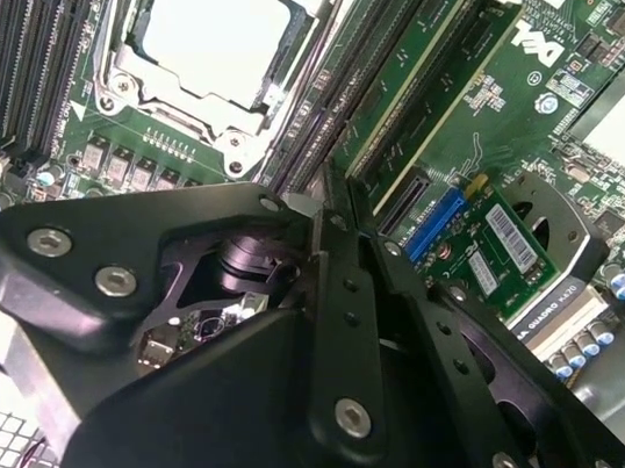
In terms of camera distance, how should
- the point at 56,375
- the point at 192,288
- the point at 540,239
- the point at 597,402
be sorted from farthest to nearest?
the point at 597,402
the point at 540,239
the point at 192,288
the point at 56,375

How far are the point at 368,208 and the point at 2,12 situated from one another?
0.484ft

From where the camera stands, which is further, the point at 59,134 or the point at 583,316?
the point at 583,316

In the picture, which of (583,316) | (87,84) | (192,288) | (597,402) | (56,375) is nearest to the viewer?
(56,375)

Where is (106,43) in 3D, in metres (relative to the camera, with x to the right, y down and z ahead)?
(-0.074, -0.069, 0.161)

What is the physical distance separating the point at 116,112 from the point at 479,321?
151 mm

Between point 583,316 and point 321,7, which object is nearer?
point 321,7

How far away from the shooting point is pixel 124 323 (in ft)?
0.226

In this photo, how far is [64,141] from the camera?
18.7 centimetres

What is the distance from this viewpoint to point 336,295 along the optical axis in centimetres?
9.2

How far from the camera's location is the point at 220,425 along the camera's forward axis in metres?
0.063

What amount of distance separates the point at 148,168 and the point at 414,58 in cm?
11.4

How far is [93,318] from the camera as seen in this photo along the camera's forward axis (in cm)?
6.7

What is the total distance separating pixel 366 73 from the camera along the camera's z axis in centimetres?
16.8

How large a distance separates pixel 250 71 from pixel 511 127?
10.3cm

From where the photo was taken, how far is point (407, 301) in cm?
10.5

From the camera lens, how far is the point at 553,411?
0.318 ft

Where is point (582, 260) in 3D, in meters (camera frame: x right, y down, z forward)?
(0.077, 0.008, 0.132)

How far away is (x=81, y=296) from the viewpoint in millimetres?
67

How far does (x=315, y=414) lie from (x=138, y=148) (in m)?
0.155

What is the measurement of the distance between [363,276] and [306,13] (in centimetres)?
10.0

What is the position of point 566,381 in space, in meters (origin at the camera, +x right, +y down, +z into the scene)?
(0.136, 0.079, 0.250)

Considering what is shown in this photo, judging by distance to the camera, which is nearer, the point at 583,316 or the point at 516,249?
the point at 516,249
